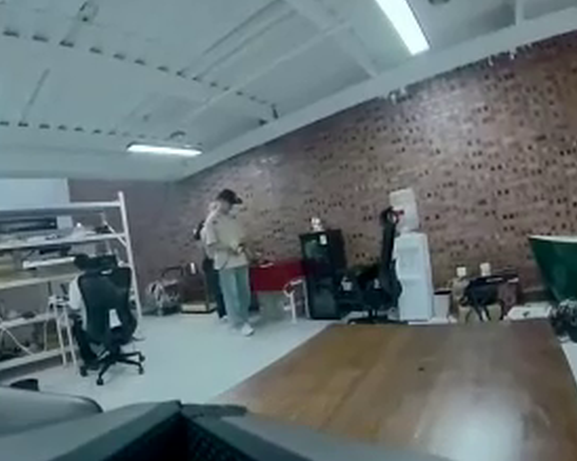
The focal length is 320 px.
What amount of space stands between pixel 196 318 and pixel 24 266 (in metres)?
2.383

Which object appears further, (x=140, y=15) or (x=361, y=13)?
(x=361, y=13)

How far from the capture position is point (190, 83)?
3004 mm

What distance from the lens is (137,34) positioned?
2.101m

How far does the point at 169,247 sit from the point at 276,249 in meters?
2.229

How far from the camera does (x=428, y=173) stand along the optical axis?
3239mm

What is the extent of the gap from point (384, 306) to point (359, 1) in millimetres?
2579

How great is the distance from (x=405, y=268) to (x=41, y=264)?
3.593m

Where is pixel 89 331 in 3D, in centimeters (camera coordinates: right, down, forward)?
(-161.1, 85.9, 220.5)

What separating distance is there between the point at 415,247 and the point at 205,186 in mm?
3149

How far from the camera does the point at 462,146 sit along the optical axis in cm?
304.9

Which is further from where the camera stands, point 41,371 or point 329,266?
point 329,266

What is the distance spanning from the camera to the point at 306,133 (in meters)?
3.901

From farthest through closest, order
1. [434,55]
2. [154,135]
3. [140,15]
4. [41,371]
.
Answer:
1. [154,135]
2. [434,55]
3. [41,371]
4. [140,15]

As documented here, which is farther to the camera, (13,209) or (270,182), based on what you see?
(270,182)

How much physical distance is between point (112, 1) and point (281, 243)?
3.229 metres

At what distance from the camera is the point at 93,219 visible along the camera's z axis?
12.910ft

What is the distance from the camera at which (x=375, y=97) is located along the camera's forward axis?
3432 millimetres

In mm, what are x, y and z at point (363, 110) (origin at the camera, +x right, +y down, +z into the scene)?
(849, -1291, 3521)

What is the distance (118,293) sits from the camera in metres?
2.366

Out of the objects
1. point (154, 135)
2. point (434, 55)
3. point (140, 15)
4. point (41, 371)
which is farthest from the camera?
point (154, 135)

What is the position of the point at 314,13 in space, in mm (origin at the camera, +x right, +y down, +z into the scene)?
(295, -1686, 2338)

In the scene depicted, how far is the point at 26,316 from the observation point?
7.946ft
